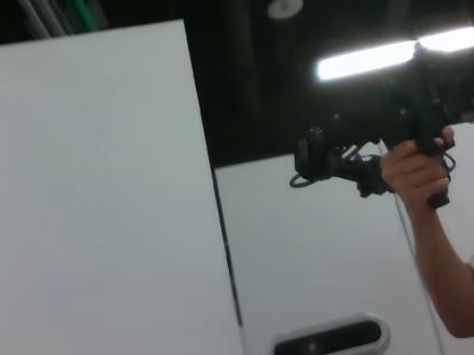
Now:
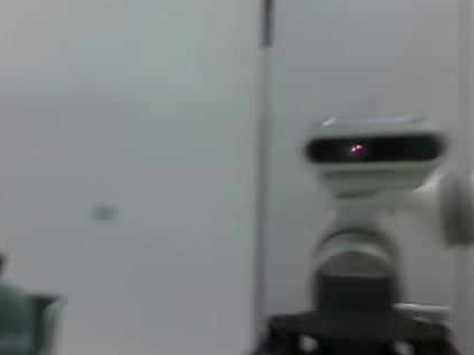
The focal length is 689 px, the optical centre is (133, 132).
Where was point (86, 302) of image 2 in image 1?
out of view
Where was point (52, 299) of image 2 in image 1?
out of view
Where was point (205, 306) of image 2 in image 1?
out of view
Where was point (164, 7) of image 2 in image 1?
out of view
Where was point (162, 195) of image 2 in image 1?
out of view
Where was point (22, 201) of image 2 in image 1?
out of view
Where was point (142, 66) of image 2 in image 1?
out of view
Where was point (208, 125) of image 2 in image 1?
out of view
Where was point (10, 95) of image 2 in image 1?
out of view
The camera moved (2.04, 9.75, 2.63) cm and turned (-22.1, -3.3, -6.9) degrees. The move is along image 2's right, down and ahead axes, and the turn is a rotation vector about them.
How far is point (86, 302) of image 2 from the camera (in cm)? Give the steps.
In image 1: out of view, so can't triangulate
Estimated depth ~ 86.0 cm
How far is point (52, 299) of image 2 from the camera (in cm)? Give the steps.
In image 1: out of view, so can't triangulate
Estimated depth ~ 53.7 cm
